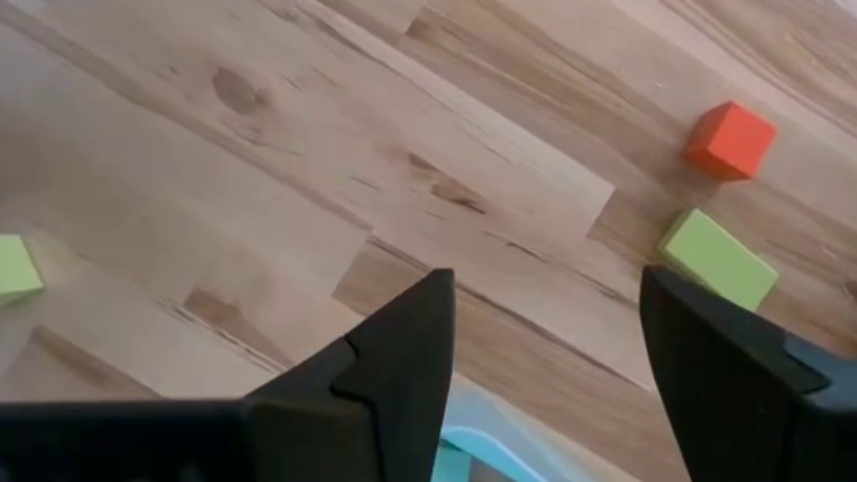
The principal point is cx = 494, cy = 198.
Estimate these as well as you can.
Express the lime green bar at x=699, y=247's location in a fingertip-centered frame whose axes match the camera (x forward, y left, z up). Units: centimetres.
(17.8, -9.4, -0.9)
